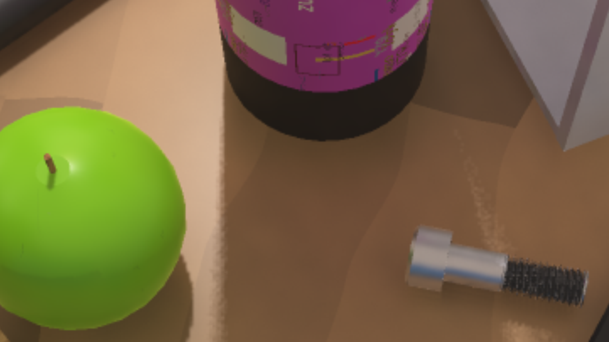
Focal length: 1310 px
| the bolt at column 486, row 270 distance to camera | 50.6 centimetres |
| distance from camera to the spot at pixel column 194, row 0 | 59.2 centimetres |
| the spot at pixel column 230, row 5 depth (from camera) | 50.0 centimetres |
